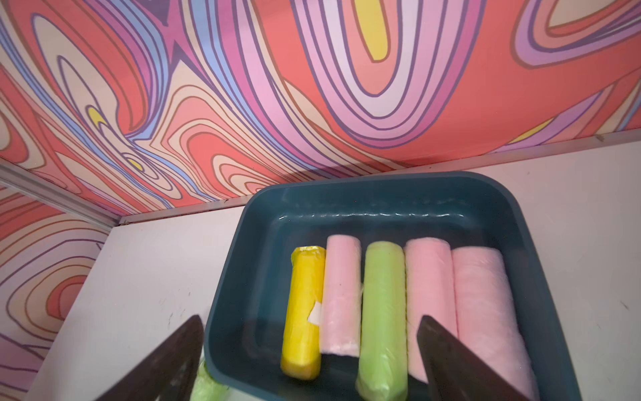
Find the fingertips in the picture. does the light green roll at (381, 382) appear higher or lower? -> lower
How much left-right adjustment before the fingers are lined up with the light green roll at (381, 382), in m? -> 0.070 to the right
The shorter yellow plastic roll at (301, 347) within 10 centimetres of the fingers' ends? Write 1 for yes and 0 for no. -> 0
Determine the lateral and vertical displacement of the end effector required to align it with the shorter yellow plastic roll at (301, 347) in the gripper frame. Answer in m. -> 0.011 to the left and 0.179 down
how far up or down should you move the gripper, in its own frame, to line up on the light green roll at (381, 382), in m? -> 0.161 down
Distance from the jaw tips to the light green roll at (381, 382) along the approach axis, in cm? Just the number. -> 6.2
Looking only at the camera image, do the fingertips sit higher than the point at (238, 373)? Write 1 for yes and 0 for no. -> 1
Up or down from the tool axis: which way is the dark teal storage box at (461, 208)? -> down
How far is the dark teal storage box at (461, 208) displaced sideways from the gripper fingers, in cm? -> 20.2 to the right
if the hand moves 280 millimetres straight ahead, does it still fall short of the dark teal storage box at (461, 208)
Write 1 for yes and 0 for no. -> 0
